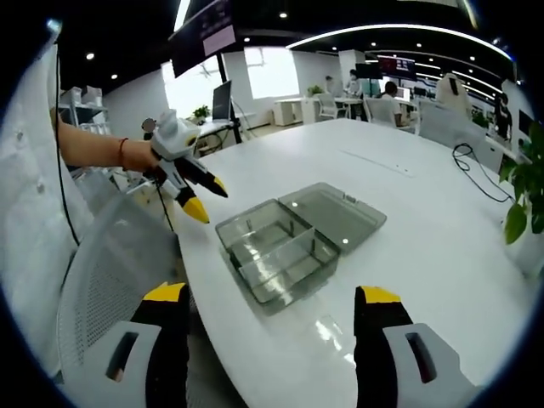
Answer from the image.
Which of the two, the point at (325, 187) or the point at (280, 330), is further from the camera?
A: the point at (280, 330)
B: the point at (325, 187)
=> B
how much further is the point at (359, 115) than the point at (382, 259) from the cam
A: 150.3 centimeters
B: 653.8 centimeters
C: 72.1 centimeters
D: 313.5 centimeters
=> D
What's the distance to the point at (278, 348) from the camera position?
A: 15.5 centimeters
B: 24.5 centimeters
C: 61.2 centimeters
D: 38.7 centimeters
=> A
